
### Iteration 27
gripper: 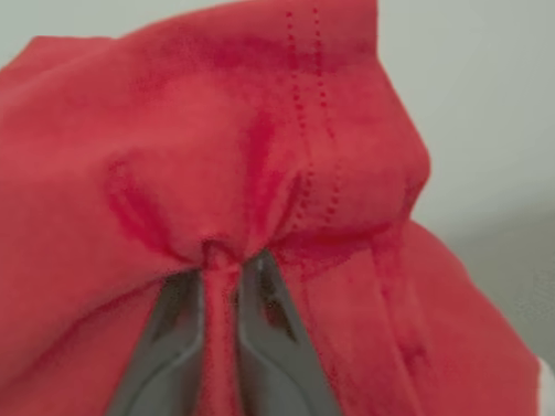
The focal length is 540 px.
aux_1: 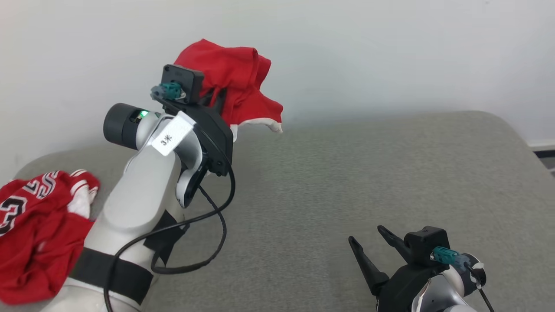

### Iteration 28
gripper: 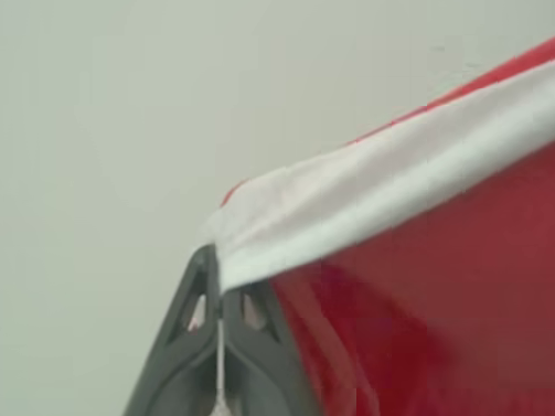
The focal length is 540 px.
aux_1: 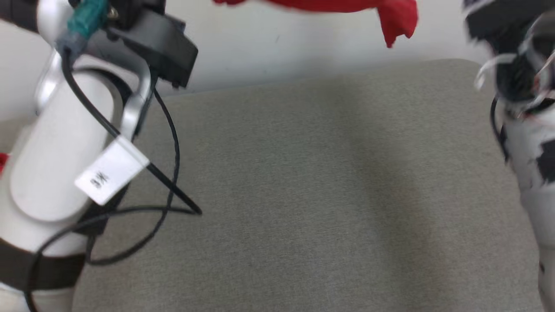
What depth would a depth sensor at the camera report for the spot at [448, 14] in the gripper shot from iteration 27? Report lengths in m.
0.546
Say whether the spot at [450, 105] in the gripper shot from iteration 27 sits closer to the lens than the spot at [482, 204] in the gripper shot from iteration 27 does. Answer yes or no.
yes
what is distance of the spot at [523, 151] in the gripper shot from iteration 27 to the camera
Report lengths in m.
0.691
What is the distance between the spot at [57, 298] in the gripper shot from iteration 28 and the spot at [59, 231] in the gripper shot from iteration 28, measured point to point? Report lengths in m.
0.054
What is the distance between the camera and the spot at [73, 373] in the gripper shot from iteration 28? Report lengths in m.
0.415
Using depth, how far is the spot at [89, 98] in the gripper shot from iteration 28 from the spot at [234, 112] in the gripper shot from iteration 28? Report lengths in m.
0.129
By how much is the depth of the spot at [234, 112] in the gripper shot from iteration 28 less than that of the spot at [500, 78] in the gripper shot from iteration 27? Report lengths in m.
0.124
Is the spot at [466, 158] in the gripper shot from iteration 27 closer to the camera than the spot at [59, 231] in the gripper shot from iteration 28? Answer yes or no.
no
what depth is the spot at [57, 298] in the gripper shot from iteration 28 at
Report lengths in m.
0.415
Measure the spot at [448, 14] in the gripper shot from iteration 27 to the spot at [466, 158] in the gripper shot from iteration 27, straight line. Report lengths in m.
0.177
